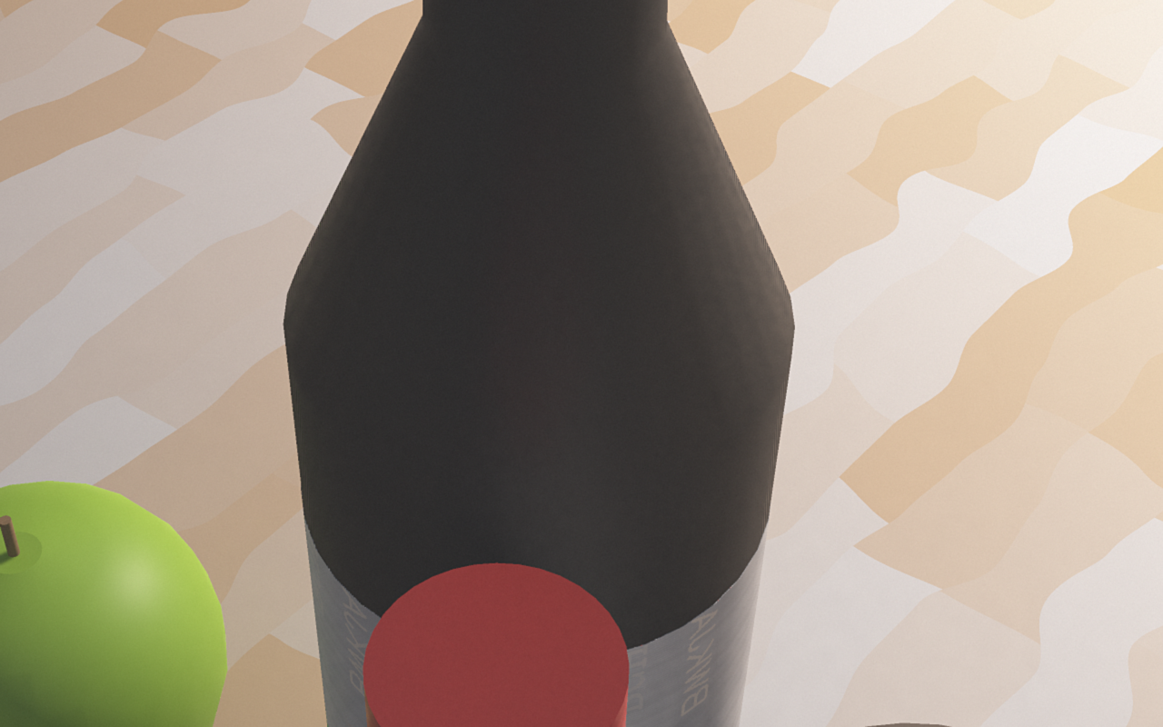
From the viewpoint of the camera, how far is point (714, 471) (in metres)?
0.271

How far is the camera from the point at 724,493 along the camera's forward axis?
0.907 ft

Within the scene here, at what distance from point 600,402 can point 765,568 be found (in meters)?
0.246

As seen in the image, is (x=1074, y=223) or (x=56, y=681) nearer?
(x=56, y=681)

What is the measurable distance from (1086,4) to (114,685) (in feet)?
1.453

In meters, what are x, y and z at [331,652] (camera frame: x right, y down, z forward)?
(-0.041, 0.047, 0.316)

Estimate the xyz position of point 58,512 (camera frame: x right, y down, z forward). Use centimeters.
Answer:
(-11.0, 3.2, 40.8)

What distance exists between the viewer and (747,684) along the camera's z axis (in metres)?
0.468

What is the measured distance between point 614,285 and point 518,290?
1.3cm

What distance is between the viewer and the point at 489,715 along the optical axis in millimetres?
213

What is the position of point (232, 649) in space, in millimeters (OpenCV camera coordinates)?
(-85, 70, 471)

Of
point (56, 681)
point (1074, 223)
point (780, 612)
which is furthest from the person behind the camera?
point (1074, 223)

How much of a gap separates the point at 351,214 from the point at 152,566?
0.547 ft

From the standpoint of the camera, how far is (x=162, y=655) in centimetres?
39.9

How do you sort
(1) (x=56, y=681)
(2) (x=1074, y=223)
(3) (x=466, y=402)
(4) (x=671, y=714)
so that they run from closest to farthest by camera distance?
1. (3) (x=466, y=402)
2. (4) (x=671, y=714)
3. (1) (x=56, y=681)
4. (2) (x=1074, y=223)

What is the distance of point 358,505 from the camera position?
0.276 meters

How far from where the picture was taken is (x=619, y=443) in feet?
0.852

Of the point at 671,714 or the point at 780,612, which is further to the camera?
the point at 780,612

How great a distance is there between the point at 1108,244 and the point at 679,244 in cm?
36.6

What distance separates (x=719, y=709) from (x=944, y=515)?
202 millimetres

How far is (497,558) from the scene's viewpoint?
270 millimetres

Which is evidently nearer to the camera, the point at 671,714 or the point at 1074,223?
the point at 671,714

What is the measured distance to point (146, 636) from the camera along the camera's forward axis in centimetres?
39.8
